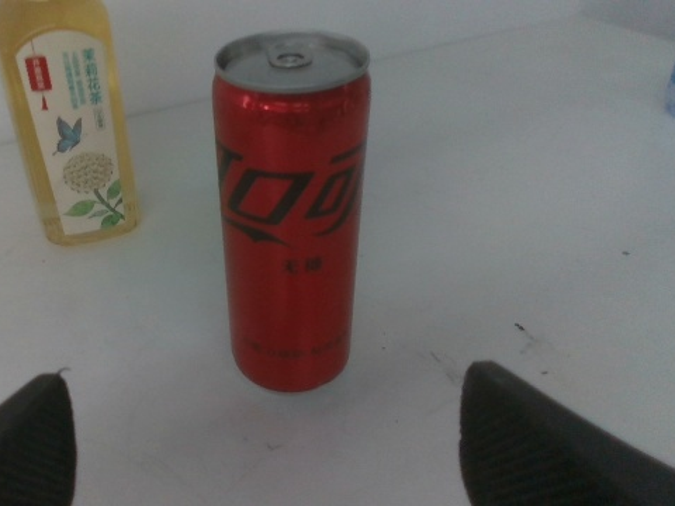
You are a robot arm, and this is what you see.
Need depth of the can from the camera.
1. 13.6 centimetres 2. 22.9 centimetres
2

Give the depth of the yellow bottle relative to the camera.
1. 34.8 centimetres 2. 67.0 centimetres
1

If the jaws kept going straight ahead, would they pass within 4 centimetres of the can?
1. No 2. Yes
2

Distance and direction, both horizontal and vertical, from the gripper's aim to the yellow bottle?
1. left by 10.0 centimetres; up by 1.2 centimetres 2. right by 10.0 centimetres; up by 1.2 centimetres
1

